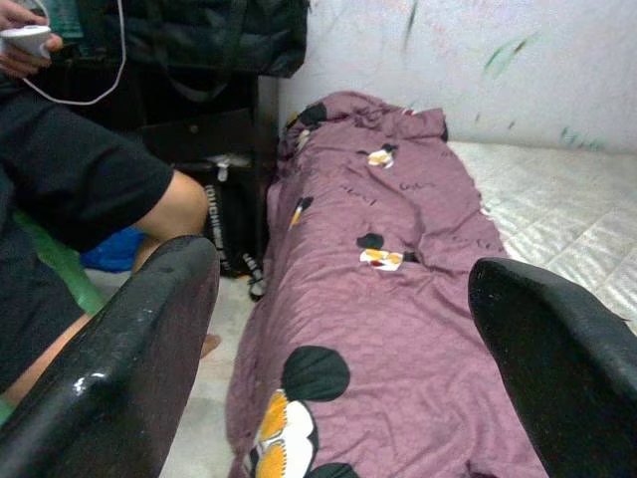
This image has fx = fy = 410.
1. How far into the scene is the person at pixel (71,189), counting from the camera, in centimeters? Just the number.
67.0
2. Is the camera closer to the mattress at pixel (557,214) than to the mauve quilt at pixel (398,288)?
No.
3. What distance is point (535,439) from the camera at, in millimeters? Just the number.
77
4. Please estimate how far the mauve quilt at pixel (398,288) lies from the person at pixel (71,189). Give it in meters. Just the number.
0.572
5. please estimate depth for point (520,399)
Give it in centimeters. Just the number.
8.2
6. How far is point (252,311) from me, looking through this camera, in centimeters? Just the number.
119.6
